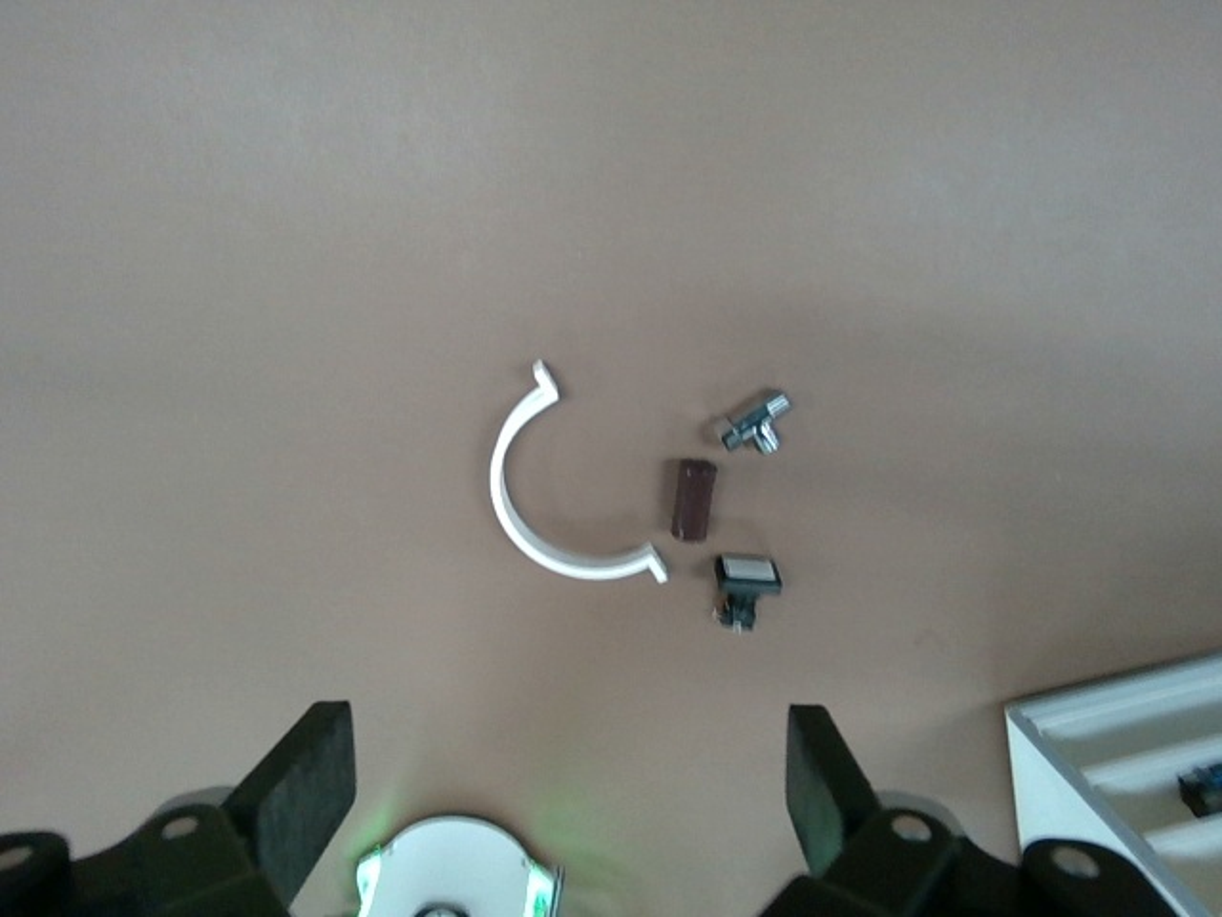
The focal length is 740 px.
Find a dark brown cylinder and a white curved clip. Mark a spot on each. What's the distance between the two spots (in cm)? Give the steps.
Dark brown cylinder: at (694, 491), depth ≈ 57.3 cm
White curved clip: at (562, 562), depth ≈ 59.6 cm
Offset across the image ≈ 11.8 cm
Depth offset = 59.6 - 57.3 = 2.3 cm
Straight-line distance = √(offset across the image² + depth offset²) = √(11.8² + 2.3²) = 12.0 cm
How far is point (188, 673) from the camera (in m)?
0.639
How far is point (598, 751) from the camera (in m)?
0.681
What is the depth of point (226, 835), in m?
0.103
